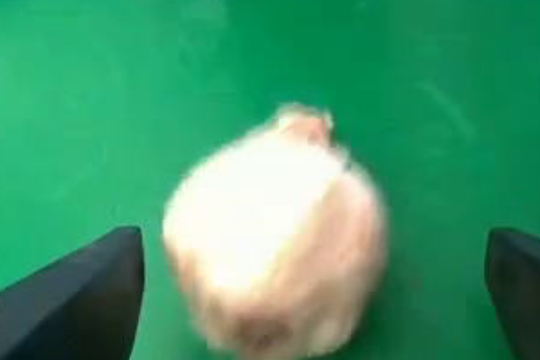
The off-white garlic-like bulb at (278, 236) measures 4.1 centimetres across.
